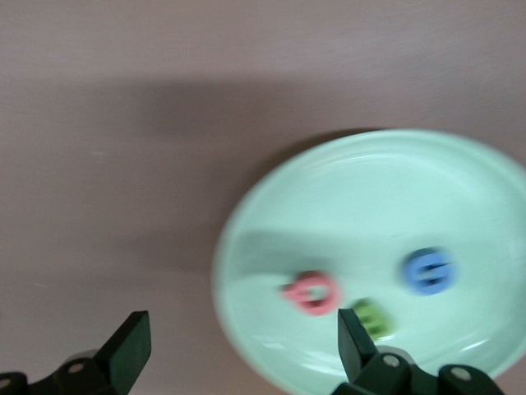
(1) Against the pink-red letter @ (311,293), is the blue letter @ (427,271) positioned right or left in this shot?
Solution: right
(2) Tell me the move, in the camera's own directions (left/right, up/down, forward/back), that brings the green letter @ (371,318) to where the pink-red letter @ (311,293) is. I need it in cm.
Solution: left: 4.2 centimetres, up: 1.7 centimetres and forward: 0.0 centimetres
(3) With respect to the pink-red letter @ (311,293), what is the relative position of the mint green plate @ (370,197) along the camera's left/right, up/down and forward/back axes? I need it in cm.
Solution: right: 3.2 centimetres, up: 6.6 centimetres and back: 2.5 centimetres
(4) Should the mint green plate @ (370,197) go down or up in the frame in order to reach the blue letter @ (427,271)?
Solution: down
